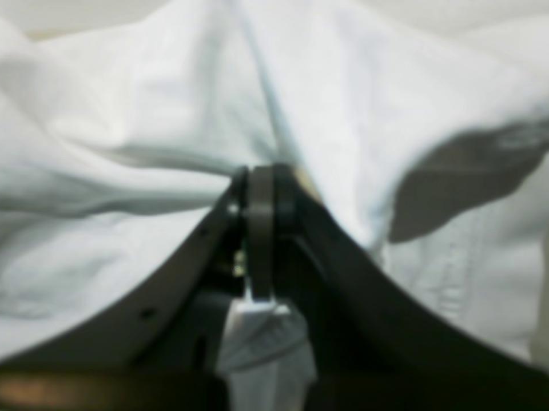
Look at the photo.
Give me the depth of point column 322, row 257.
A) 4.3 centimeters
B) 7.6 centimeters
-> B
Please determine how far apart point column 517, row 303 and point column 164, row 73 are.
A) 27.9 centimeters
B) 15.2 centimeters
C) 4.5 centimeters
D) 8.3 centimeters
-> B
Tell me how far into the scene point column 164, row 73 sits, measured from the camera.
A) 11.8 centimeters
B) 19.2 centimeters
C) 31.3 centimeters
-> A
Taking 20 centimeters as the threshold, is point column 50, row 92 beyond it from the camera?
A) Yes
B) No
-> B
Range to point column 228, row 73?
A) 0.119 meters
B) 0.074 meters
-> A
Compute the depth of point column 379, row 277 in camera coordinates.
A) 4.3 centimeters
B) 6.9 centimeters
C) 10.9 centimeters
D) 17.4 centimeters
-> B
